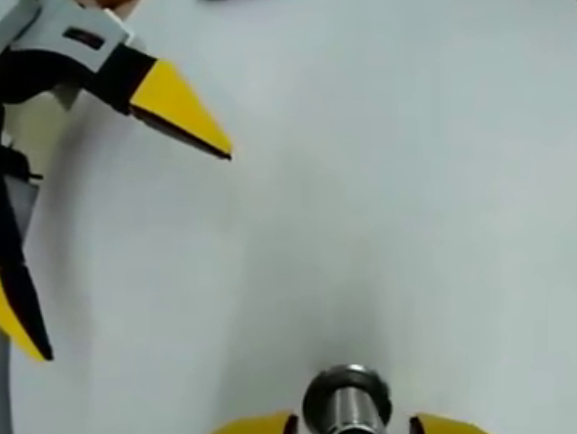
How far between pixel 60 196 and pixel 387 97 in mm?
211

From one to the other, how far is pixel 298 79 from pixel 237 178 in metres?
0.07

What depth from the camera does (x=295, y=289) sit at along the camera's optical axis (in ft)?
0.49

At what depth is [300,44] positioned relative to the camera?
7.76 inches

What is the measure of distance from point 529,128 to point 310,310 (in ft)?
0.53

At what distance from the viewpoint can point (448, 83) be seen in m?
0.17

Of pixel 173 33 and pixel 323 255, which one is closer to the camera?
pixel 323 255

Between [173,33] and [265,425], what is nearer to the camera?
[265,425]

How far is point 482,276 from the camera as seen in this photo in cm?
13.9

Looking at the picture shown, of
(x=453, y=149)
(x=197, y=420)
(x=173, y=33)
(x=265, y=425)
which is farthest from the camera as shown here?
(x=173, y=33)

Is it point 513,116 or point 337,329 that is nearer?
point 337,329

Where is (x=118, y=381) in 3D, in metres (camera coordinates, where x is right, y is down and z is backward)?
(-0.093, 0.081, -0.149)

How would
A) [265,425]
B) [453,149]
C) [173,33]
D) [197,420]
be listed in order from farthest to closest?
[173,33] > [453,149] > [197,420] > [265,425]

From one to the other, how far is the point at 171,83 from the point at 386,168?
0.11 metres

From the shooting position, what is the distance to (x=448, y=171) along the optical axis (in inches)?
6.21

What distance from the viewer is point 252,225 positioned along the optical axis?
0.16m

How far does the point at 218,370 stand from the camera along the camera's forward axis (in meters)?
0.14

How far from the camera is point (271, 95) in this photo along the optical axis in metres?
0.19

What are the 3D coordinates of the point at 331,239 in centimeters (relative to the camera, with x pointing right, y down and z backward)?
(1.9, 1.0, -15.5)

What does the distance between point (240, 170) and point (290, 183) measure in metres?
0.03

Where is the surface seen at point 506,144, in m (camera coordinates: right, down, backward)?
(0.118, -0.045, -0.159)

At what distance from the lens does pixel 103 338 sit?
0.16 meters

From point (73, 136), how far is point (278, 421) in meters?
0.23
